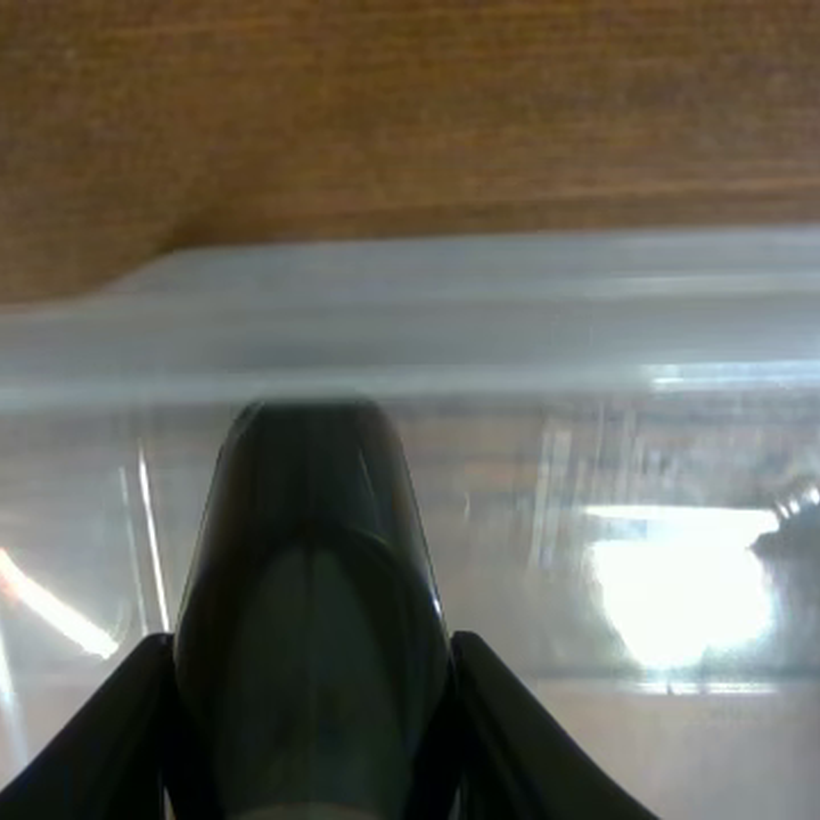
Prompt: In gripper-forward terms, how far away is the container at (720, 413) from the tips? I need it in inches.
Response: 2.8 in

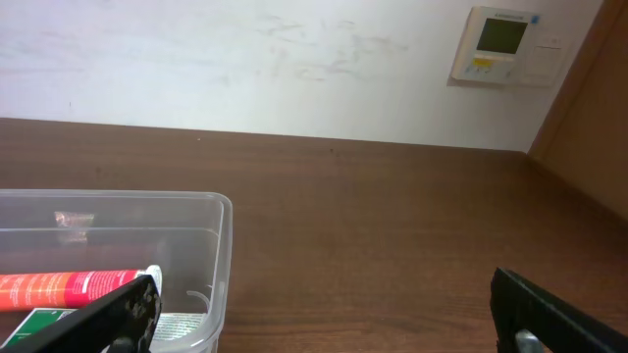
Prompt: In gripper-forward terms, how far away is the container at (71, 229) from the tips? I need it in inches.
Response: 5.8 in

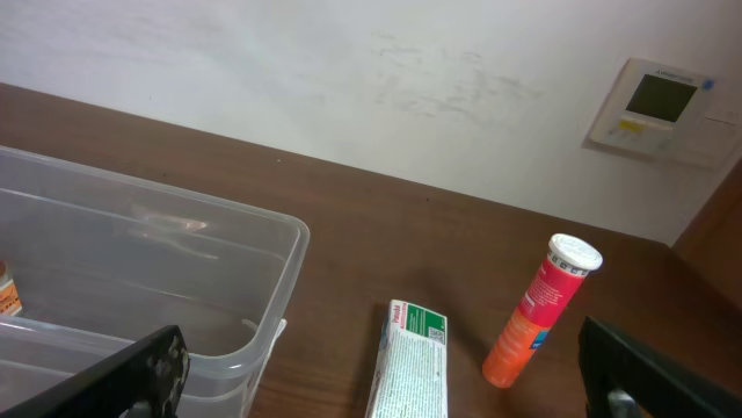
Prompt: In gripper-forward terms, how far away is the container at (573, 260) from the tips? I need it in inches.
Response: 5.3 in

